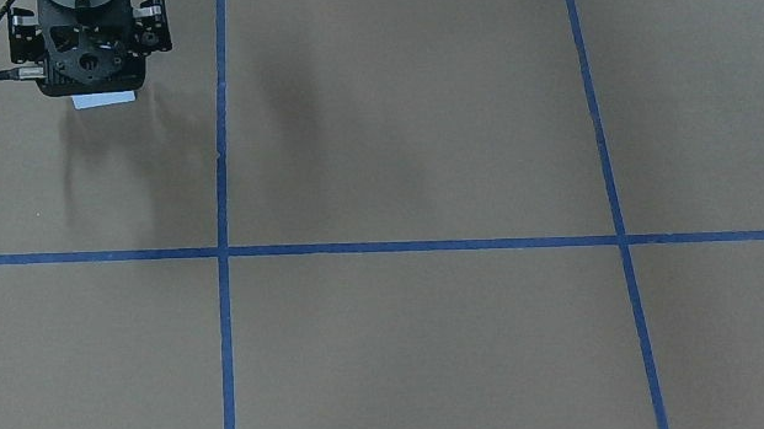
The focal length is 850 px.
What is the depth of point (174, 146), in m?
0.880
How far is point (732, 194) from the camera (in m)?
0.884
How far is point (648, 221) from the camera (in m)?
0.874
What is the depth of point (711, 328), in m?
0.823
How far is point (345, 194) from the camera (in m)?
0.864
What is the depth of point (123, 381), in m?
0.778
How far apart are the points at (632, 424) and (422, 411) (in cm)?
19.6
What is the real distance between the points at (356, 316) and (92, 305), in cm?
25.1
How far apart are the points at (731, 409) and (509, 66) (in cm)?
40.0
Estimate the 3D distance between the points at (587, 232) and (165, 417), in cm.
45.4
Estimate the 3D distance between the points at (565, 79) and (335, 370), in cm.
41.0
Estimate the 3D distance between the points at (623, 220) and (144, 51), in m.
0.516
